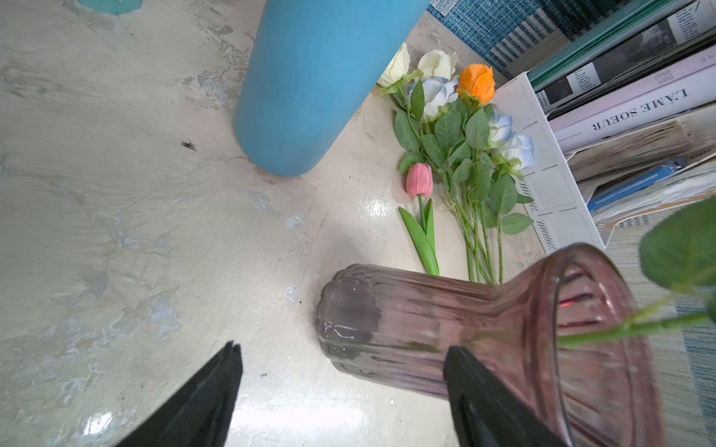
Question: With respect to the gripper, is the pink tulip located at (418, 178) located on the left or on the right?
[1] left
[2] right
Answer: 2

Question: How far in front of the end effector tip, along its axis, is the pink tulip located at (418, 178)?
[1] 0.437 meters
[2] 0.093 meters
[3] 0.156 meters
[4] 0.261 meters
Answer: 4

